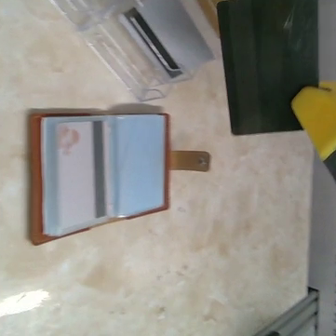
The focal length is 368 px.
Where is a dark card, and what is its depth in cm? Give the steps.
Location: (269, 62)
Opposite edges: (223, 68), (318, 57)
Apparent size = √((318 - 223)² + (68 - 57)²) = 96 px
Real size ≈ 5.4 cm
Depth = focal length · real size / apparent size = 368 · 5.4 / 96 = 20.7 cm
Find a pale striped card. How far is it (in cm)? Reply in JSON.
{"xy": [78, 169], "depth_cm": 30.9}
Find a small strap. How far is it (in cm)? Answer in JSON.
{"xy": [190, 160], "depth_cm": 38.8}
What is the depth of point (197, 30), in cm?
33.4
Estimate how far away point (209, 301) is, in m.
0.476
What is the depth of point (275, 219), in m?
0.626
